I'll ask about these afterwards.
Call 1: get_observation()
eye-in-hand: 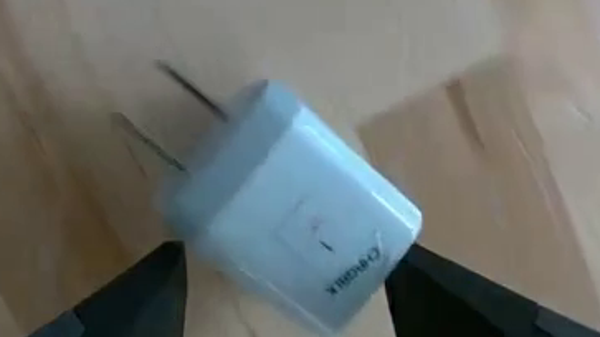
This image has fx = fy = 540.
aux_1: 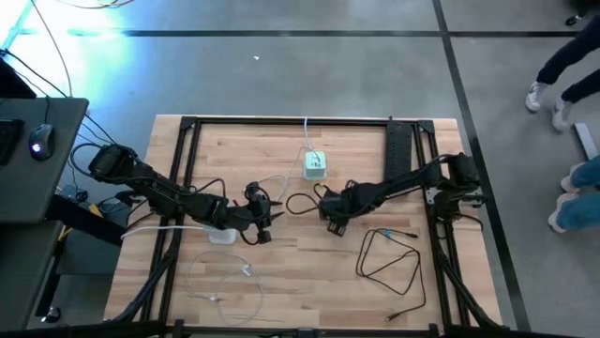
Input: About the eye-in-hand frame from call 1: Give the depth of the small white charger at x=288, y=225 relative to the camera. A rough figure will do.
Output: 90mm
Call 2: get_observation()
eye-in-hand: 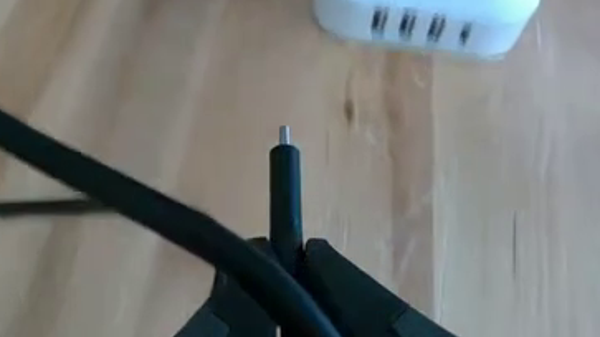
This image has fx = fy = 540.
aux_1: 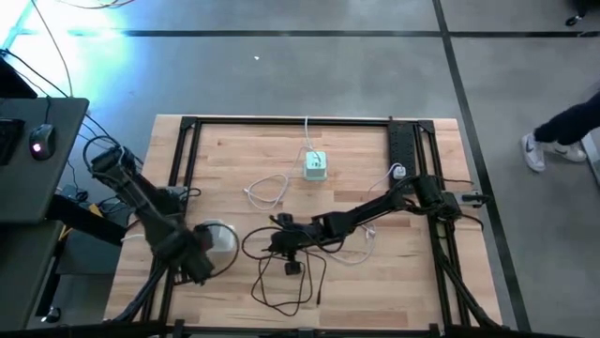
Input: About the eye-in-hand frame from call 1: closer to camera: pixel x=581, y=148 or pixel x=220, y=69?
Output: pixel x=220, y=69
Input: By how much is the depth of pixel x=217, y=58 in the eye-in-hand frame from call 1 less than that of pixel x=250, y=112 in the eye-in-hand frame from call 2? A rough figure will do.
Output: 79mm
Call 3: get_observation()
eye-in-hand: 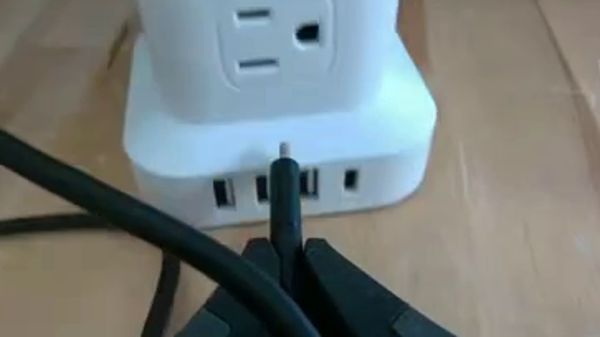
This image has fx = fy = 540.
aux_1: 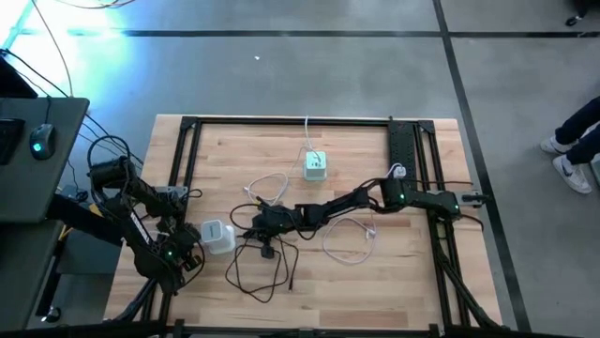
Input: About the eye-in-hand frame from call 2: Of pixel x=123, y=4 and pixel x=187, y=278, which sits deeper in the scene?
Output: pixel x=123, y=4
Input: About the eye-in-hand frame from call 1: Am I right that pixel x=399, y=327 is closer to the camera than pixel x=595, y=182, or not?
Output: yes
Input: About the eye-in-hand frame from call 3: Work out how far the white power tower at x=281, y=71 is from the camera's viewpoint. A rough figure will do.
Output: 122mm
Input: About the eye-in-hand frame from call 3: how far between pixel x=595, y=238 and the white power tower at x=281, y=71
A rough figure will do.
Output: 90mm
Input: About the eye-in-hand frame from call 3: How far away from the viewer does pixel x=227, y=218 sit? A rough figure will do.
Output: 142mm
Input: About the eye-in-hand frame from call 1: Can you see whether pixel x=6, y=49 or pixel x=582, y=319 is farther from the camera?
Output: pixel x=582, y=319
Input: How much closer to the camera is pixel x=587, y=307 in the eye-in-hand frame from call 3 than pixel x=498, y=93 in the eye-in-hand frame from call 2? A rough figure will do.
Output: 88mm
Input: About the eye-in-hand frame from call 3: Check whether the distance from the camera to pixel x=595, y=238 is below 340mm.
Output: yes
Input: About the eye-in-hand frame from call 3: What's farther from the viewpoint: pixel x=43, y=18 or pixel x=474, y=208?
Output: pixel x=43, y=18
